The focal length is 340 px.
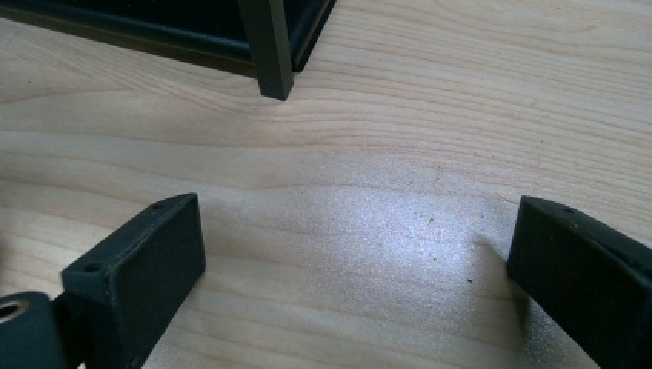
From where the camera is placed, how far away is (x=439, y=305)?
0.12 m

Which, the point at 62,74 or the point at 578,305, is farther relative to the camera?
the point at 62,74

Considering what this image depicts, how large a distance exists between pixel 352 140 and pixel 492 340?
92 millimetres

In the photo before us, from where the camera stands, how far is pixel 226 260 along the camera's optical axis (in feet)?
0.42

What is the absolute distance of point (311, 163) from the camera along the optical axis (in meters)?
0.14

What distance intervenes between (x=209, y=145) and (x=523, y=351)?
145 millimetres

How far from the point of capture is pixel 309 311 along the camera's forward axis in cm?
12.1

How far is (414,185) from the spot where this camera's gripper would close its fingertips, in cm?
3.9

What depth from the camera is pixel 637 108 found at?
0.492ft

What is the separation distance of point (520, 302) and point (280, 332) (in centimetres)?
8.7

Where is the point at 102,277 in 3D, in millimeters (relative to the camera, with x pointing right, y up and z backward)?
(-38, -16, -57)

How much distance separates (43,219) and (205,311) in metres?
0.08

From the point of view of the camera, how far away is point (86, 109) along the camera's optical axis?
6.12 inches

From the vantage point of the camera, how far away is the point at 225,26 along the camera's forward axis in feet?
0.49

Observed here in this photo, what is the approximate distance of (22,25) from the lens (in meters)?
0.18

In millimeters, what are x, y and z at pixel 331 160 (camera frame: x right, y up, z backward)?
(3, 10, -144)

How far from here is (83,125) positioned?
0.15m

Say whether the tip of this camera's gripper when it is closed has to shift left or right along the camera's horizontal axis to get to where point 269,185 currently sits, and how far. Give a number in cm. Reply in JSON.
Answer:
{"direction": "left", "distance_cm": 3.2}

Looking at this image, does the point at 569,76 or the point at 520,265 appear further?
the point at 569,76

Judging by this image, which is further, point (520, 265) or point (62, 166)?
point (62, 166)

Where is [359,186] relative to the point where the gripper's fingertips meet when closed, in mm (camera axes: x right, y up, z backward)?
(5, 6, -26)

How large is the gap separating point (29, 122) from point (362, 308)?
0.556 feet

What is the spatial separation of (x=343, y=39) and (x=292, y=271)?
0.12m

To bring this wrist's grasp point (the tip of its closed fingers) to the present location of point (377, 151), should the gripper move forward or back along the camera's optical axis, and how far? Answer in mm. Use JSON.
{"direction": "forward", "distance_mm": 32}

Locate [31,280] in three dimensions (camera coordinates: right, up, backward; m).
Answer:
(-0.111, -0.036, -0.125)
